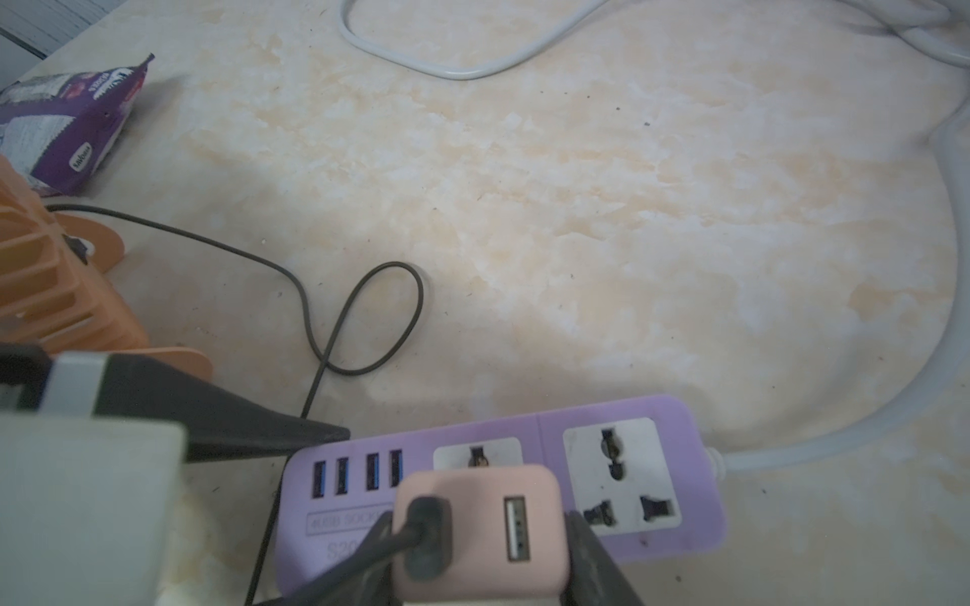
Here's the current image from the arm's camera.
Prompt: To stretch a string straight from the camera to one object, which needs the shorter string, the pink plug adapter at x=510, y=548 or the lavender power strip at x=325, y=520?
Response: the pink plug adapter

Prompt: Would the camera flash's light be weaker by the time it reached the pink plug adapter at x=510, y=548 than at the lavender power strip at x=325, y=520?
Response: no

Prompt: If the image were spun a whole turn in its own plane, would the pink plug adapter at x=510, y=548 lie to the right or left of the lavender power strip at x=325, y=520?
Response: right

Prompt: If the camera image were accidentally flipped horizontally once, which side of the gripper would the lavender power strip at x=325, y=520 be on, right or left?
Response: right

